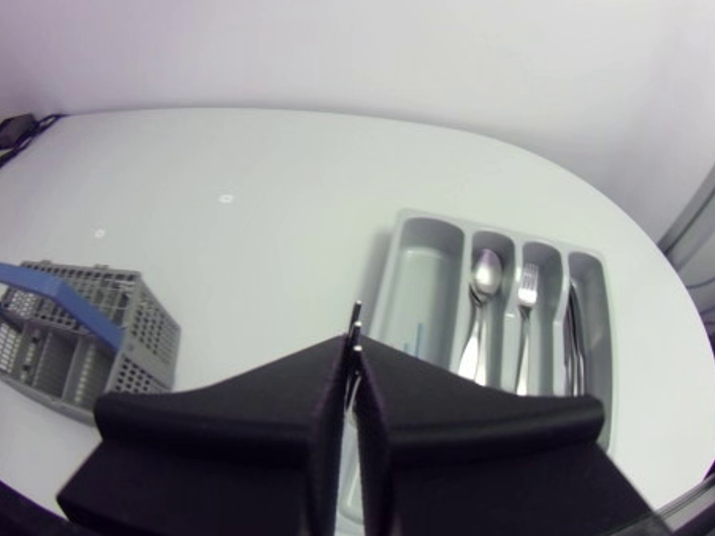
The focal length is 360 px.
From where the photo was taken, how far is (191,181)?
1.804 ft

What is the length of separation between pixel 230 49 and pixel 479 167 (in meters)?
0.526

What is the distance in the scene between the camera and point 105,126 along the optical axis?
681 millimetres

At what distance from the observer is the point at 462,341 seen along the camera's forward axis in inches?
13.49

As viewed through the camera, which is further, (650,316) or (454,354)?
(650,316)

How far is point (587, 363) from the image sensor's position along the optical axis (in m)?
0.363

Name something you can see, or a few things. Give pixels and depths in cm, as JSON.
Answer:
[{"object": "organizer", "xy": [420, 251], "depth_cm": 46.5}]

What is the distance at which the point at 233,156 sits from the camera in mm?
584

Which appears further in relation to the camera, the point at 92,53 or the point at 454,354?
the point at 92,53

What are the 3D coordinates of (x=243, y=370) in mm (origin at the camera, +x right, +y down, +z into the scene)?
(-126, 115, 376)

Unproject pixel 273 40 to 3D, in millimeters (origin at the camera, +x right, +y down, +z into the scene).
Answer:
(-157, -422, 563)

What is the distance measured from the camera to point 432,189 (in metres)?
0.538

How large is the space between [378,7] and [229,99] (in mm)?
378

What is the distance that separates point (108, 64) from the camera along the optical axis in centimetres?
61.4

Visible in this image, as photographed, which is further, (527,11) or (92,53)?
(92,53)

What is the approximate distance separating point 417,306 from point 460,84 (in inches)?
16.79

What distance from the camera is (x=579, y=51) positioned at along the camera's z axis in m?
0.456

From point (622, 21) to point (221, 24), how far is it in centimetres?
73.7
